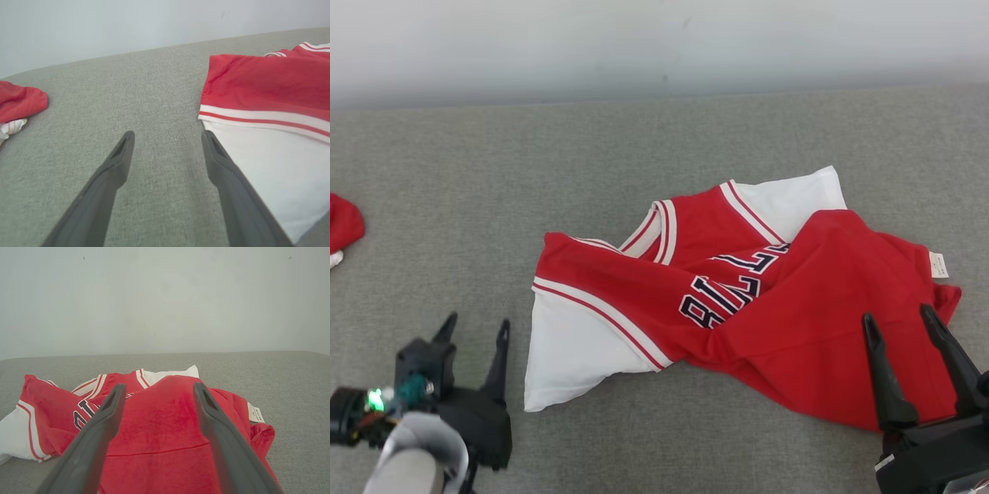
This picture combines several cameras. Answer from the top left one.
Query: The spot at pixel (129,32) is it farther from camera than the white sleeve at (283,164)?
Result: Yes.
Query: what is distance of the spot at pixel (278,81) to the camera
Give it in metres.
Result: 0.148 metres.
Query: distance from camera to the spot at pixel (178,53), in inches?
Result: 11.9 inches.
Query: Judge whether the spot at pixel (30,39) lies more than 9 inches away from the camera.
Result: Yes.
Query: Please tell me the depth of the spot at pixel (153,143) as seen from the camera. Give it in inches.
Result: 6.5 inches.
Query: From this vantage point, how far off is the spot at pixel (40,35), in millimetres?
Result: 422 millimetres.
